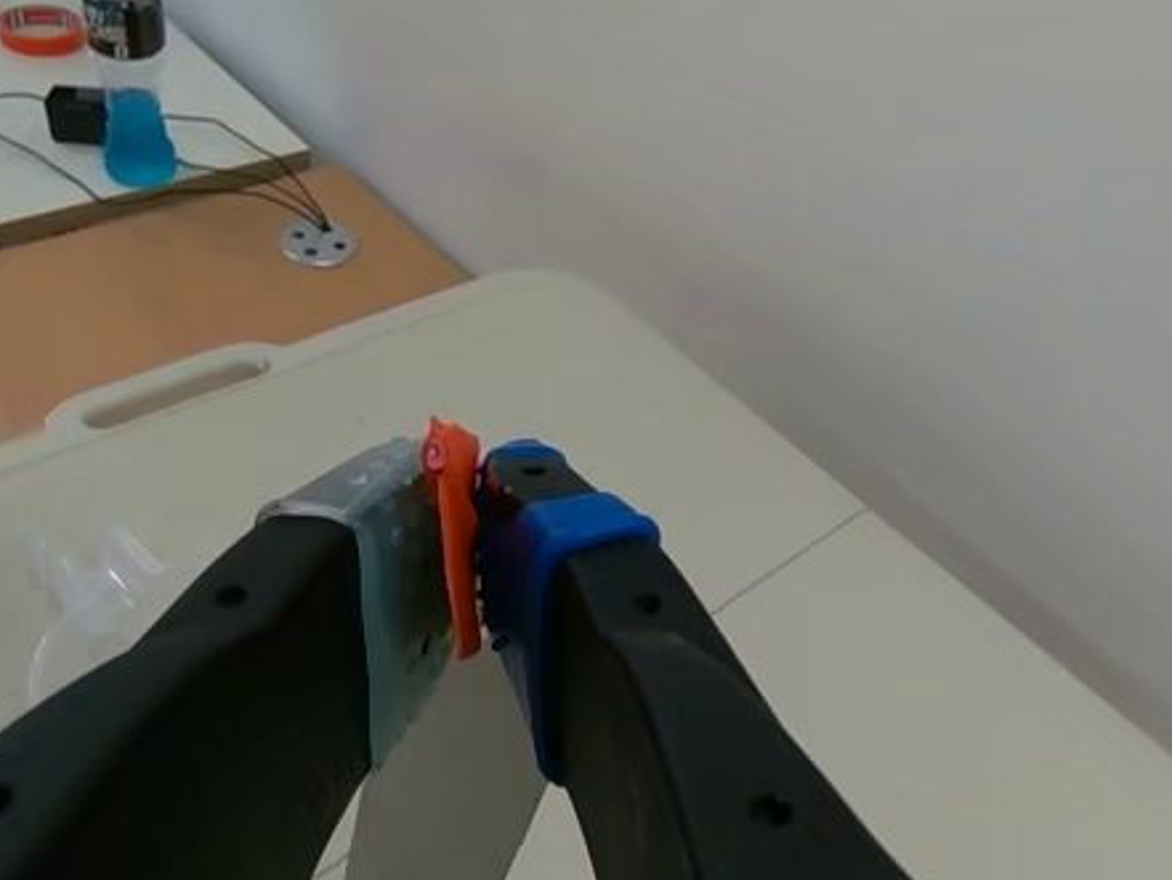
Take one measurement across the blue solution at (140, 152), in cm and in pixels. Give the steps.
Real size ≈ 9.2 cm
Endpoints: (140, 91), (140, 187)
Apparent size = 187 - 91 = 96 px
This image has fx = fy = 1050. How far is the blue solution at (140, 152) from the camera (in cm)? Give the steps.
Distance from the camera = focal length · real size / apparent size = 1050 · 9.2 / 96 = 100.6 cm
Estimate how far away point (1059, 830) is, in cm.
46.1
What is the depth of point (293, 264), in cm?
100.2
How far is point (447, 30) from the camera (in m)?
0.913
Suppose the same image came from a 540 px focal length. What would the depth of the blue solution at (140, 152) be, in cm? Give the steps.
Distance from the camera = focal length · real size / apparent size = 540 · 9.2 / 96 = 51.8 cm
